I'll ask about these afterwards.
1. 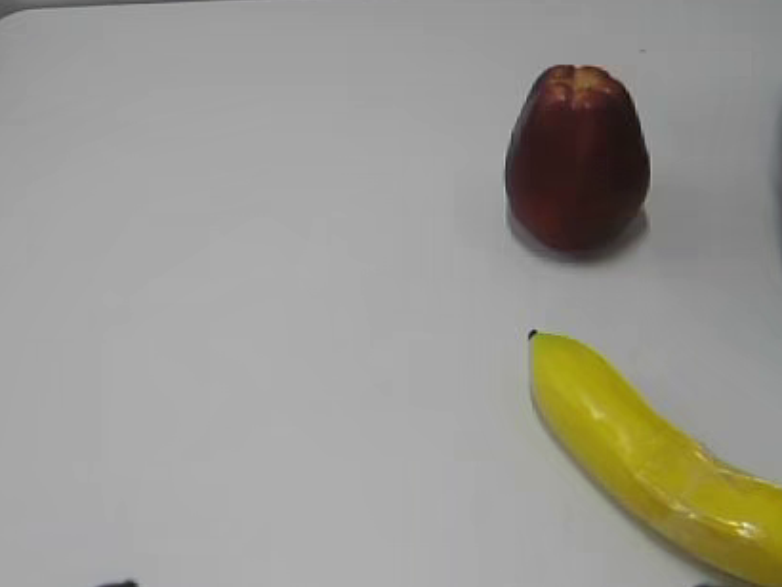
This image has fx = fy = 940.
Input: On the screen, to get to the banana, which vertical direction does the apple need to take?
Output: down
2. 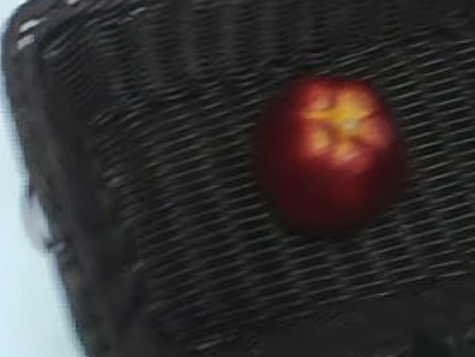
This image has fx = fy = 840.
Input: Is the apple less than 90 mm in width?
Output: yes
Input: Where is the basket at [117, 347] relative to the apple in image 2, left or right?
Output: left
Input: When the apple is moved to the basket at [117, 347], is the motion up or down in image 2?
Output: down
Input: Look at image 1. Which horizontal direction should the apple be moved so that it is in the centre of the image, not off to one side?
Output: left
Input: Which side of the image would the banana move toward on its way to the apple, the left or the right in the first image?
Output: left
